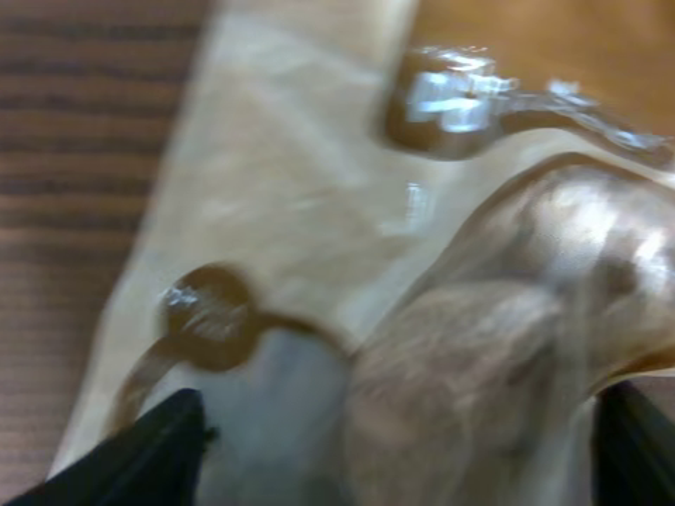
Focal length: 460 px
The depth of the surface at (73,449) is 10.2 cm.
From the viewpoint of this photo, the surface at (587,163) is 10.8 cm away.
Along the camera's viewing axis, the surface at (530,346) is 9.6 cm out.
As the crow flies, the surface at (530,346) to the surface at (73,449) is 10.3 cm.
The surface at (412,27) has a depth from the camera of 10.7 cm.
